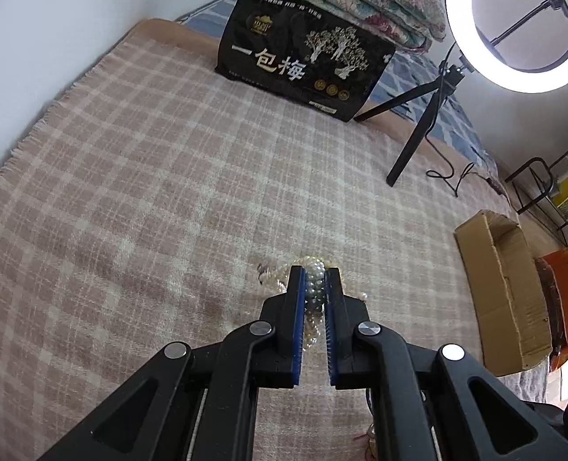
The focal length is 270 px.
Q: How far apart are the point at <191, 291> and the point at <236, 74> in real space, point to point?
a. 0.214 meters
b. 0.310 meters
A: b. 0.310 meters
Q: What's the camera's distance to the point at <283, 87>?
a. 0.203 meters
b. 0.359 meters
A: b. 0.359 meters
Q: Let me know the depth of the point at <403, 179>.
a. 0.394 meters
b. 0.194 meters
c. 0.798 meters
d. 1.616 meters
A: a. 0.394 meters
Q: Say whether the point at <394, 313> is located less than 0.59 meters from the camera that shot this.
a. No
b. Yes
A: b. Yes
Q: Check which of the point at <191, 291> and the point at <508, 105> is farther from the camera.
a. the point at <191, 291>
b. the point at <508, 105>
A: b. the point at <508, 105>
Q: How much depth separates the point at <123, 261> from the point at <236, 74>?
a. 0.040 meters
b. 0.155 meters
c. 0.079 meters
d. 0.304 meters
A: b. 0.155 meters
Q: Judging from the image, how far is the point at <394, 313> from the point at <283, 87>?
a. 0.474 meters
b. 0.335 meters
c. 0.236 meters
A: b. 0.335 meters
